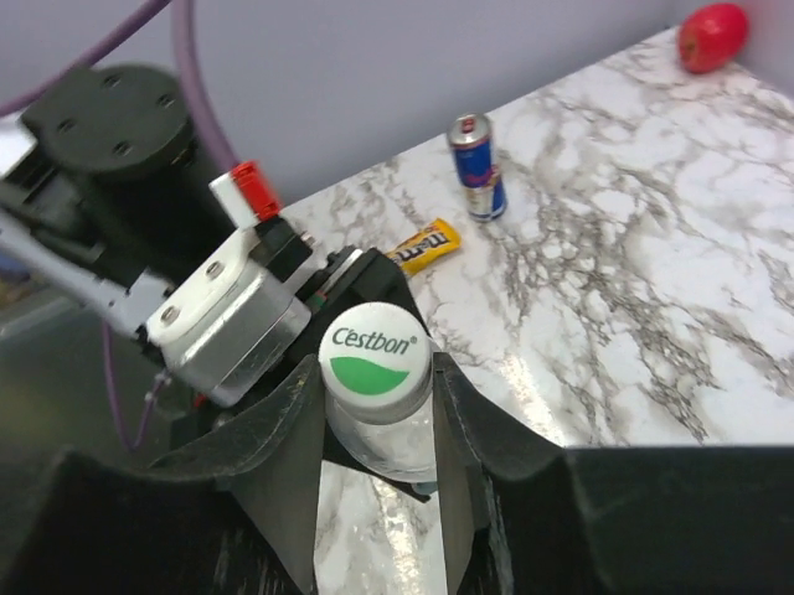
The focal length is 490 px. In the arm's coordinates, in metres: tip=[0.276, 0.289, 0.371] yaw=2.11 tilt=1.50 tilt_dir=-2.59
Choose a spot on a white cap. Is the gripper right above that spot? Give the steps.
White cap: pixel (376, 352)
Spot straight below the gripper: (511, 548)
Offset right in the picture ≈ 0.005 m, ignoring height (the point only appears left of the landing spot because of the viewpoint)
Offset up in the picture ≈ -0.005 m, ignoring height (the point only appears above the landing spot because of the viewpoint)
Picture right, in the arm's axes = (cos(yaw), sin(yaw)) = (cos(2.11), sin(2.11)) = (-0.513, 0.858)
Picture up, in the arm's axes = (-sin(yaw), cos(yaw)) = (-0.858, -0.513)
Move = offset right × picture right + offset up × picture up = 0.005 × (-0.513, 0.858) + (-0.005) × (-0.858, -0.513) = (0.002, 0.007) m
Target = tip + move = (0.276, 0.289) + (0.002, 0.007) = (0.278, 0.296) m
Length of the move = √(0.002² + 0.007²) = 0.007 m
Lined up (within 0.02 m)? 0.007 < 0.02, so yes
